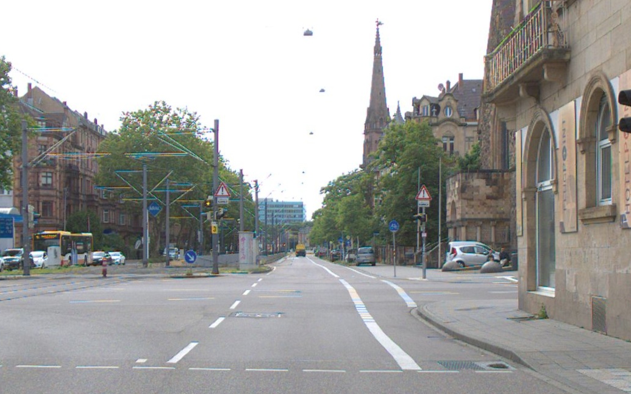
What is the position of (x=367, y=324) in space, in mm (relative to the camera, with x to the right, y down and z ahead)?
(1098, 2550, 20583)

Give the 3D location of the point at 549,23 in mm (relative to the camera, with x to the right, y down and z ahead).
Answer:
(4178, -2956, 17705)

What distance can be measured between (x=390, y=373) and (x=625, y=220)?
508cm

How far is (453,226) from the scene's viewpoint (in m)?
77.4

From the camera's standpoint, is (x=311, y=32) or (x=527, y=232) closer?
(x=527, y=232)

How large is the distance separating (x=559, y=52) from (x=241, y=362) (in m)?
8.45

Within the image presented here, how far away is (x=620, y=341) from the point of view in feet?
46.4

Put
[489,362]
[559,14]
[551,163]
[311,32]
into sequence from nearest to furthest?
1. [489,362]
2. [559,14]
3. [551,163]
4. [311,32]

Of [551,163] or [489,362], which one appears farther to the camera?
[551,163]

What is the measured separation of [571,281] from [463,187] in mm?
54896

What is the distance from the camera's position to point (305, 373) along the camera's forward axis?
38.3 feet

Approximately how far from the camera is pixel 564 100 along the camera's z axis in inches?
714

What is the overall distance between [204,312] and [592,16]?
11089 mm

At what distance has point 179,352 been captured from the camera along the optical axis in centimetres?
1398

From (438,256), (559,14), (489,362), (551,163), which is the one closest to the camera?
(489,362)

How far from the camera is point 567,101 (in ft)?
59.0

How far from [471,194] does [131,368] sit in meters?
61.8

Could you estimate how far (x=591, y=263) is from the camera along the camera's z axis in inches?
645

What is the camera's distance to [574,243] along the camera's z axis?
17538 millimetres

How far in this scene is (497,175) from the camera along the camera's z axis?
72305mm

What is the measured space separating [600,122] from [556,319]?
12.3ft

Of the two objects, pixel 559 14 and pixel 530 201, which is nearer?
pixel 559 14

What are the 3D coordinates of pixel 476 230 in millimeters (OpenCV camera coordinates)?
(11843, 2342, 72401)
